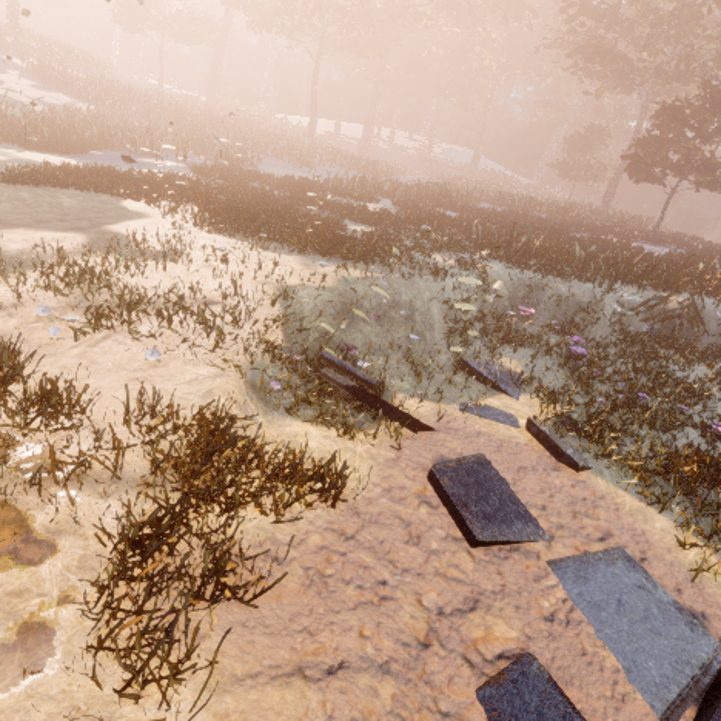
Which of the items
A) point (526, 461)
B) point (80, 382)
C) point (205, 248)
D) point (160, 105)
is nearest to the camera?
point (80, 382)

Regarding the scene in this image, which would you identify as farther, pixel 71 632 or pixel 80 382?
pixel 80 382

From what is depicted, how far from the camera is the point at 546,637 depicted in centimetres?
452

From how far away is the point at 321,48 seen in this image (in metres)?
48.1

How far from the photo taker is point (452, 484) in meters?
6.26

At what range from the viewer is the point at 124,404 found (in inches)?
222

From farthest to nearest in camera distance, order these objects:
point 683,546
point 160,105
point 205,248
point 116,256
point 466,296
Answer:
point 160,105, point 466,296, point 205,248, point 116,256, point 683,546

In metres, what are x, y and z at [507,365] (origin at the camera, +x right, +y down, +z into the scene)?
(3.15, 0.15, 10.73)

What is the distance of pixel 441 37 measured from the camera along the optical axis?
6361 cm

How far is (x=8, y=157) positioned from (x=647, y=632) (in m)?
22.7

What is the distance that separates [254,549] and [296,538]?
1.54 ft

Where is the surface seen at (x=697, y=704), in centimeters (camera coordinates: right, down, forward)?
(287, 295, 418)

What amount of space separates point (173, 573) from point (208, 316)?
5.08m

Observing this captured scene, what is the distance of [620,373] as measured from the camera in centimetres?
1125

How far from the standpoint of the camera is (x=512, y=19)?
180ft

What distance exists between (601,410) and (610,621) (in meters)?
4.98

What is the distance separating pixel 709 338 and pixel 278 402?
45.1 ft

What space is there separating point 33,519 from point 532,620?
185 inches

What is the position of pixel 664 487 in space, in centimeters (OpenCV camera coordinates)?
(447, 189, 733)

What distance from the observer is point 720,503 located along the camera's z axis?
7.22m

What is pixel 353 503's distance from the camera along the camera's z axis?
5664mm

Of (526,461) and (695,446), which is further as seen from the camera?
(695,446)

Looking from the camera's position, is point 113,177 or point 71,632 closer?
point 71,632
